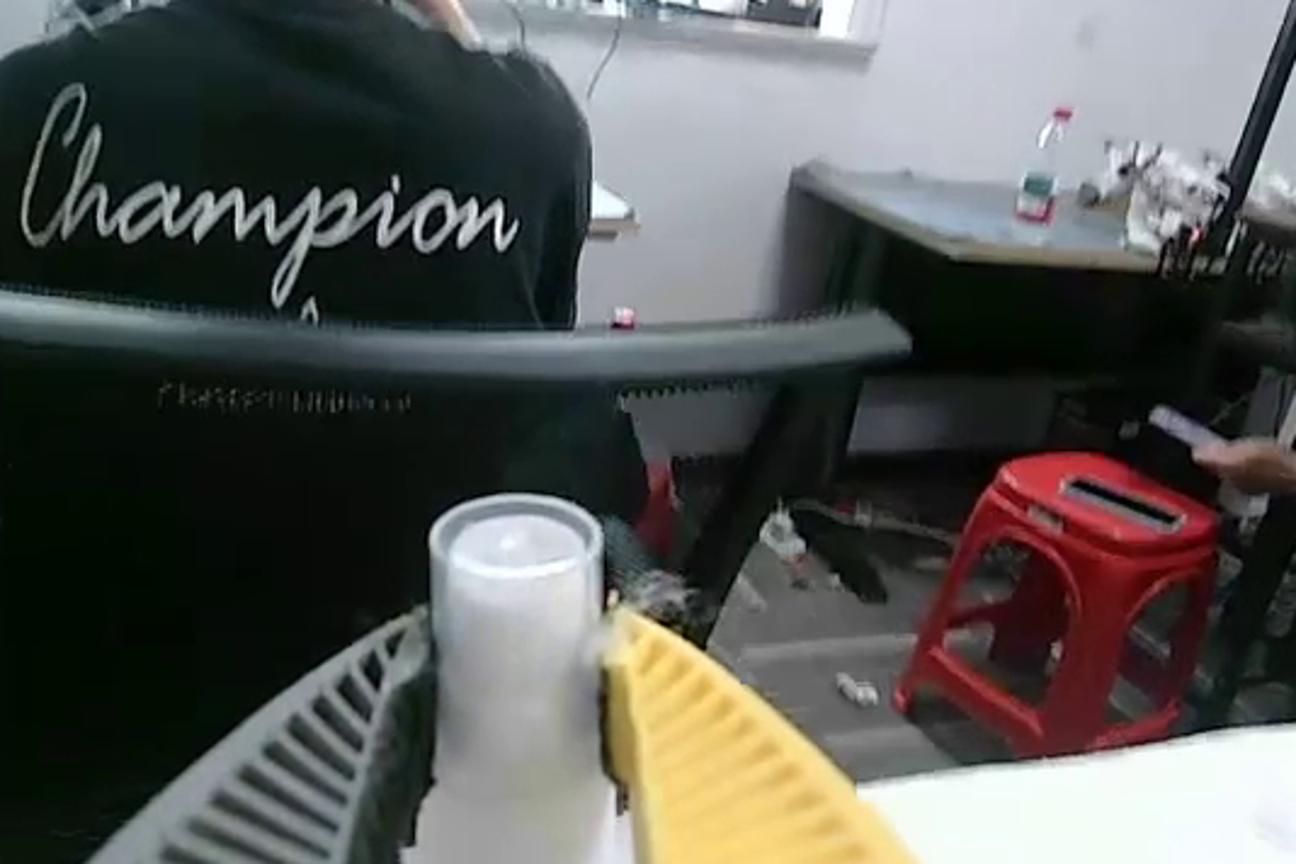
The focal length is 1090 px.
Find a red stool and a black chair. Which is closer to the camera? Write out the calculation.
Red stool: at (1081, 561), depth ~ 152.4 cm
Black chair: at (258, 350), depth ~ 37.7 cm
Compare the depths: 37.7 < 152.4
Closer: black chair
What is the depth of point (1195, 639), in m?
1.682
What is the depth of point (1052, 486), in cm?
163.6
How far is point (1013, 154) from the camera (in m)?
2.282
